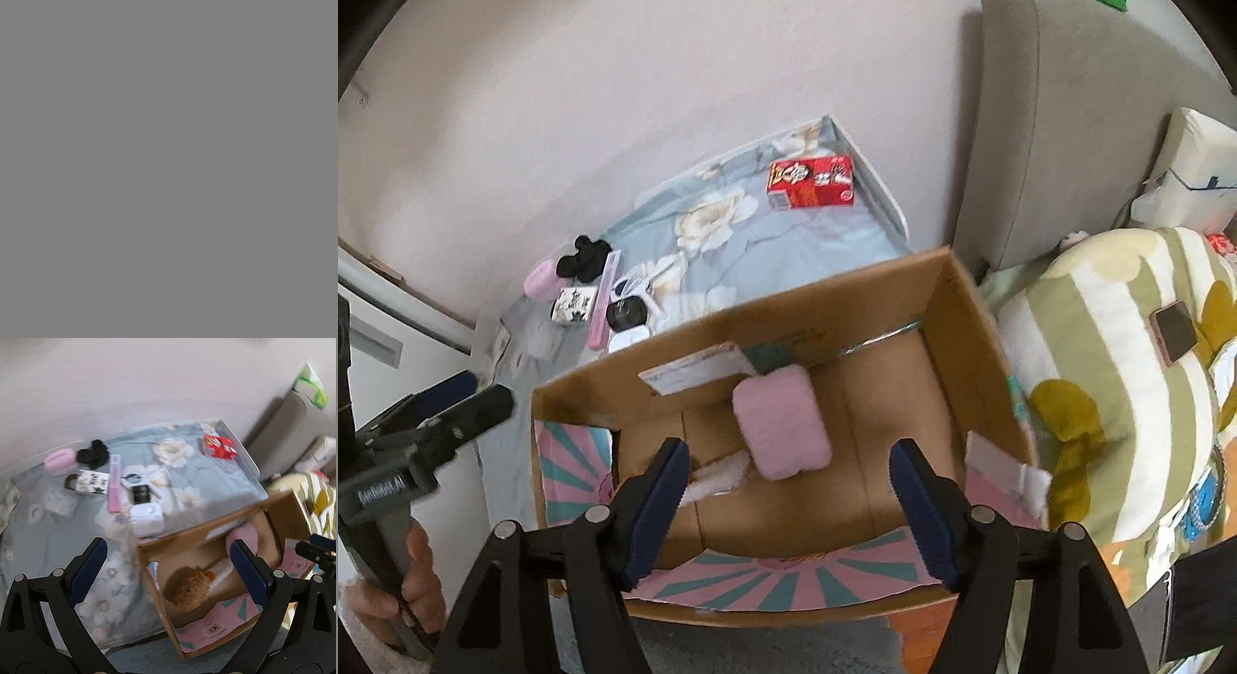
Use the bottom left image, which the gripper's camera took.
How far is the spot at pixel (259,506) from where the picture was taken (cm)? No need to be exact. It's 25 cm away.
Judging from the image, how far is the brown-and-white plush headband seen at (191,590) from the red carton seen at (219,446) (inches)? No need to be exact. About 13 in, straight-line.
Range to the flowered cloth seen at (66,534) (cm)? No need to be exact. About 26 cm.
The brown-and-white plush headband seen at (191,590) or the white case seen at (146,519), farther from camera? The white case is deeper.
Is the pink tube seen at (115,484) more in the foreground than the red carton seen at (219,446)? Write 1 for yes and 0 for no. 1
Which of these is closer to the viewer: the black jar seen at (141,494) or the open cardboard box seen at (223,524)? Looks like the open cardboard box.
